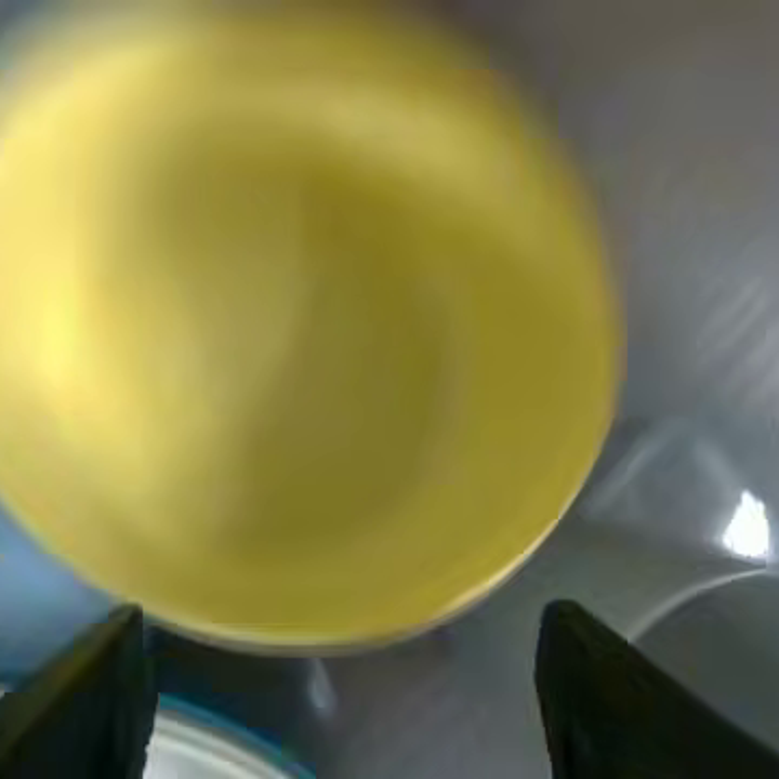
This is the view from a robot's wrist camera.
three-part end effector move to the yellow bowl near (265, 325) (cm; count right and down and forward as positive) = (-2.0, -1.3, +8.5)
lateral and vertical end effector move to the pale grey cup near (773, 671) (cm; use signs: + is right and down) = (+13.9, +11.2)
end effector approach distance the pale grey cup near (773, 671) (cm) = 9.5
